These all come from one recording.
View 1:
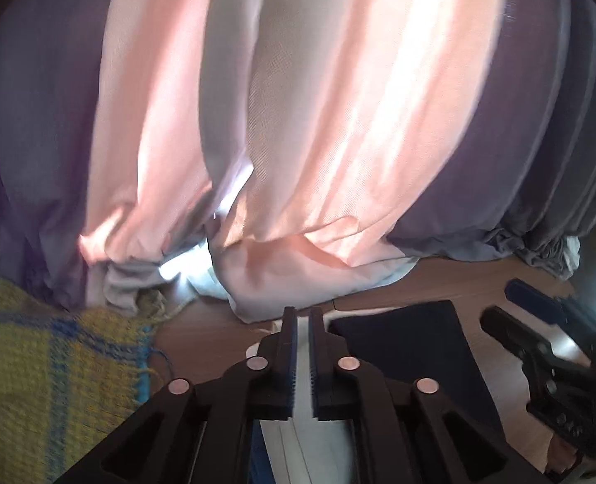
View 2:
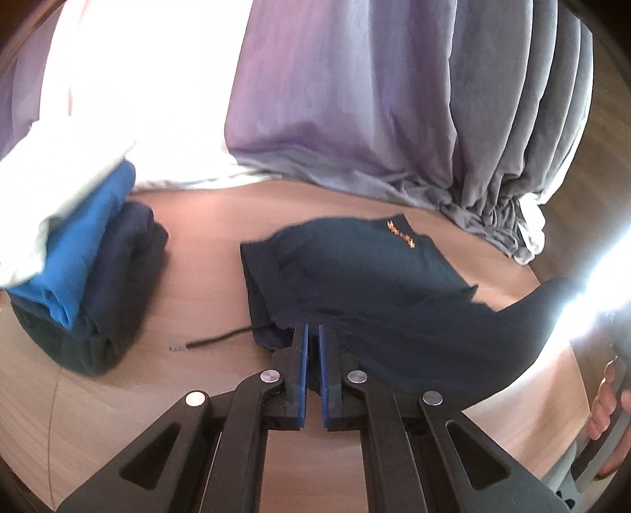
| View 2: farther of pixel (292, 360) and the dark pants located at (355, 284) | The dark pants located at (355, 284) |
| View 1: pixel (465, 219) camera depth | 15.7 in |
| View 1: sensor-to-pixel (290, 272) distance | 16.4 in |
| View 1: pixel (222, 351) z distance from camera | 13.2 in |
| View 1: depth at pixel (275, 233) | 13.0 in |
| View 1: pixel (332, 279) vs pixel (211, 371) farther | Pixel (332, 279) |
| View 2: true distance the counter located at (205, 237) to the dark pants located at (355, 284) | 8.3 in |
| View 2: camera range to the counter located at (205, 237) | 12.2 in |
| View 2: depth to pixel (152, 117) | 11.1 in |
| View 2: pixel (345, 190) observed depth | 18.2 in |
